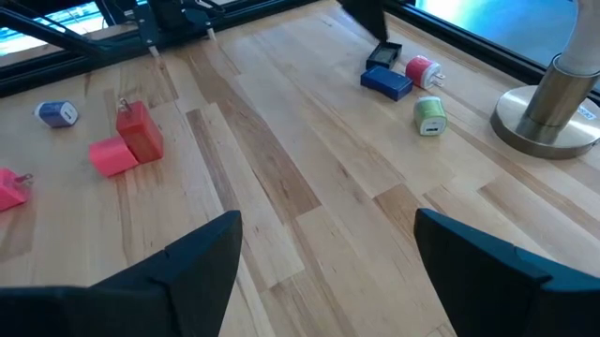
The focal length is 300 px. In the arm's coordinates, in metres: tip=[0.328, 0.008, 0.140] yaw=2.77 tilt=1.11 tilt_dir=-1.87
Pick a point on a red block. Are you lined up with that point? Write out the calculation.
Red block: pixel (136, 126)
Going straight down, the gripper lands at: (353, 334)
Error right in the picture: about -0.210 m
Error up in the picture: about 0.193 m
Picture right, in the arm's axes = (cos(yaw), sin(yaw)) = (cos(2.77), sin(2.77)) = (-0.932, 0.363)
Picture up, in the arm's axes = (-sin(yaw), cos(yaw)) = (-0.363, -0.932)
Move = error right * picture right + error up * picture up = -0.210 * (-0.932, 0.363) + 0.193 * (-0.363, -0.932) = (0.126, -0.256) m
Target = tip + move = (0.328, 0.008) + (0.126, -0.256) = (0.454, -0.248) m
Distance to move = sqrt(0.126^2 + (-0.256)^2) = 0.285 m
Lined up (within 0.02 m)? 0.285 >= 0.02, so no
